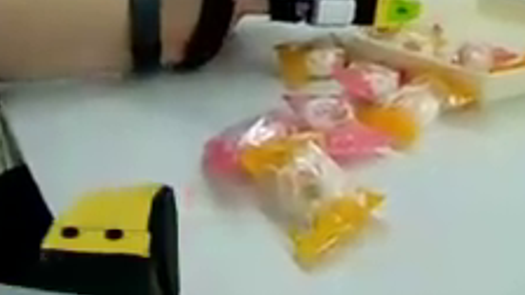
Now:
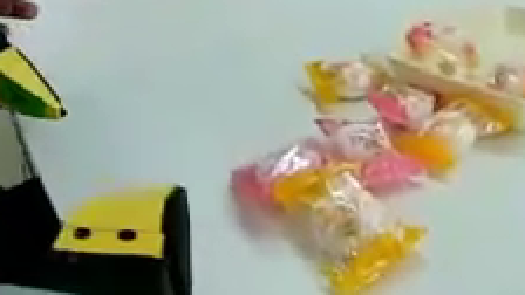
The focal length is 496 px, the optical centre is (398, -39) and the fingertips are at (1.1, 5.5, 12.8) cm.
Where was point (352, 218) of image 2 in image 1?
[315, 183]
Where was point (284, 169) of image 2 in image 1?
[251, 139]
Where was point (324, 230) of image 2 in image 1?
[289, 195]
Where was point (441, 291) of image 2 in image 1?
[407, 259]
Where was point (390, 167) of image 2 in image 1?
[355, 139]
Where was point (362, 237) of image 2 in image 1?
[324, 201]
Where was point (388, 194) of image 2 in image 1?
[352, 164]
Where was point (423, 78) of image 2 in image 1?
[388, 55]
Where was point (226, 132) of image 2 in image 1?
[202, 114]
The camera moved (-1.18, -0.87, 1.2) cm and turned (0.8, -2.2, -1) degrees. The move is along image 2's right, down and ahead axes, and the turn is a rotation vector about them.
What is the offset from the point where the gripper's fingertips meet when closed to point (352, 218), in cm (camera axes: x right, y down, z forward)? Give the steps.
Same point in image 1: (315, 183)
Lens distortion: too large to triangulate
Depth by eye ~ 19.9 cm
Right of the camera ~ -2.0 cm
Down from the camera ~ 11.5 cm
Offset = (right, down, depth) - fingertips = (-2.0, 11.5, 19.9) - (1.1, 5.5, 12.8) = (-3.1, 6.0, 7.1) cm
Between the fingers? no
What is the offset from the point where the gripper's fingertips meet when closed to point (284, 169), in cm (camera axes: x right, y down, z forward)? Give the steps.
Same point in image 1: (251, 139)
Lens distortion: too large to triangulate
Depth by eye ~ 22.9 cm
Right of the camera ~ -5.7 cm
Down from the camera ~ 10.5 cm
Offset = (right, down, depth) - fingertips = (-5.7, 10.5, 22.9) - (1.1, 5.5, 12.8) = (-6.8, 5.0, 10.1) cm
Between the fingers? no
